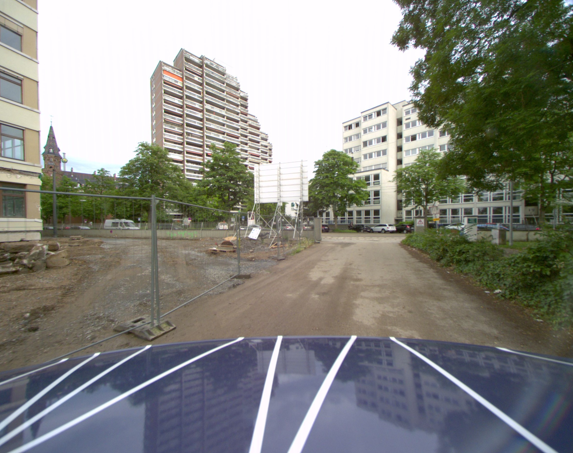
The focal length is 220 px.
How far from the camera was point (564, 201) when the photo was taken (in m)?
35.0

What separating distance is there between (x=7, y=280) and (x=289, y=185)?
16.1 m

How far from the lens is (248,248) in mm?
12376

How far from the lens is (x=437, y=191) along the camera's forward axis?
107 feet

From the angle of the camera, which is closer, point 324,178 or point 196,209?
point 324,178

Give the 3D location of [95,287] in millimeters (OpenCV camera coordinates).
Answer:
(-5537, 1769, 6163)

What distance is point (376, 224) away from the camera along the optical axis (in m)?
41.7

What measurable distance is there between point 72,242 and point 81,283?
17.0 m

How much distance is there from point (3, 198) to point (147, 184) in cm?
1484

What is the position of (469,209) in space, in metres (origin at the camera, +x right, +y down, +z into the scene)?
(33.82, -3.10, 41.57)

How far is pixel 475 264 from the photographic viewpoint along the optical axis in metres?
5.86

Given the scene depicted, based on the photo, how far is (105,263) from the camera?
987cm

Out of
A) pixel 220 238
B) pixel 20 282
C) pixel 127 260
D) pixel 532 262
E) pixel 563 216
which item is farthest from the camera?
pixel 563 216

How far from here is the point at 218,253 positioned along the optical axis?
1105 cm

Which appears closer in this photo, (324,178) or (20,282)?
(20,282)

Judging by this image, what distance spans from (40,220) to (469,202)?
5697 cm

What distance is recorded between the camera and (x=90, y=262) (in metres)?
10.1

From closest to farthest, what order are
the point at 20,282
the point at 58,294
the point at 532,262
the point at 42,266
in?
the point at 532,262, the point at 58,294, the point at 20,282, the point at 42,266

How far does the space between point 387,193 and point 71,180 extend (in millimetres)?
57561

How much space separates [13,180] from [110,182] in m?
20.1

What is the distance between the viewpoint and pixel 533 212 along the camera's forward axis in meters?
37.8

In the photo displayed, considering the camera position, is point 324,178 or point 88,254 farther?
point 324,178

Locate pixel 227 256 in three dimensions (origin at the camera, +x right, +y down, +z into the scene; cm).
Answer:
(-287, 147, 1056)
